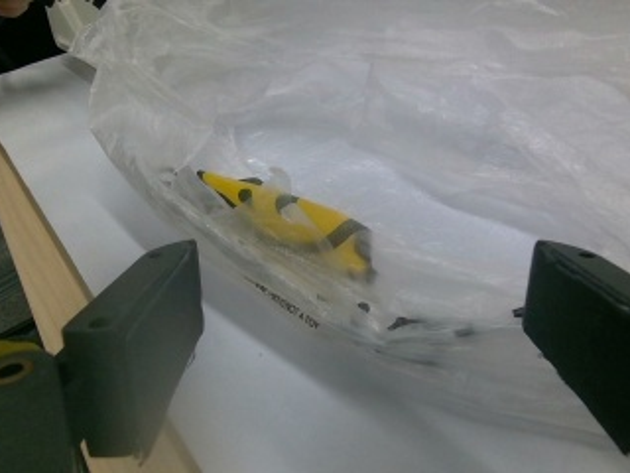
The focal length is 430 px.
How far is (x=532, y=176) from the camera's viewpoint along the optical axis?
0.718 feet

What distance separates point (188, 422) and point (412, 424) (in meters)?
0.08

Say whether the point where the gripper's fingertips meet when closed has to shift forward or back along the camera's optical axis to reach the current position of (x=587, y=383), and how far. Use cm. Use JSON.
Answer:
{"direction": "back", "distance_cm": 3.3}

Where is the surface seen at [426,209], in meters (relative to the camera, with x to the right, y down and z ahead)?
(0.058, -0.014, 0.223)

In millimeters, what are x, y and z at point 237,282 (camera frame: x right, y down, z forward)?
(-38, 23, 210)

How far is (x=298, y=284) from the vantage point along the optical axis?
16.2cm

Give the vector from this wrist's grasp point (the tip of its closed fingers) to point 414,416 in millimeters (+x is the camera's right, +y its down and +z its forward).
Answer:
(24, 57, 37)

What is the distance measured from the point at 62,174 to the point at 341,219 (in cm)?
25.6

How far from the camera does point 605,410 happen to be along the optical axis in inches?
2.95

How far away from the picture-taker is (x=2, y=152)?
1.277ft

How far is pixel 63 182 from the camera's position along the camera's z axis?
1.019 feet

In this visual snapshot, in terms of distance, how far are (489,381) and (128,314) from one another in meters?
0.13

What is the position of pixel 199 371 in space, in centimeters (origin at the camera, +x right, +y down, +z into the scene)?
(-4.7, 5.6, 17.7)

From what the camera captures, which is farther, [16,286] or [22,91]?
[16,286]

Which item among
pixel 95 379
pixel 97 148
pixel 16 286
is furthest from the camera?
pixel 16 286

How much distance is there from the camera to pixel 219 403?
0.543 ft

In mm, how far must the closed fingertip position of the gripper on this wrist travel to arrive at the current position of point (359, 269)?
50

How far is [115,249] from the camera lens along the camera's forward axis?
0.803ft

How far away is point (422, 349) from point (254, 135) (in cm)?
20.7

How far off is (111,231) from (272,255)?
0.440ft

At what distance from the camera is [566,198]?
0.20 meters

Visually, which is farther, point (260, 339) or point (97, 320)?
point (260, 339)

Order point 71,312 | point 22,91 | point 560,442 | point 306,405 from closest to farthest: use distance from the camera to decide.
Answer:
point 560,442, point 306,405, point 71,312, point 22,91

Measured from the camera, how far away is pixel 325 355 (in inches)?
6.81

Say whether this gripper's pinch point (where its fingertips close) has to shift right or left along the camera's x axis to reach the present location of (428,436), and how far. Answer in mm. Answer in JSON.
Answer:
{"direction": "right", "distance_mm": 27}

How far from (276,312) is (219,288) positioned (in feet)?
0.11
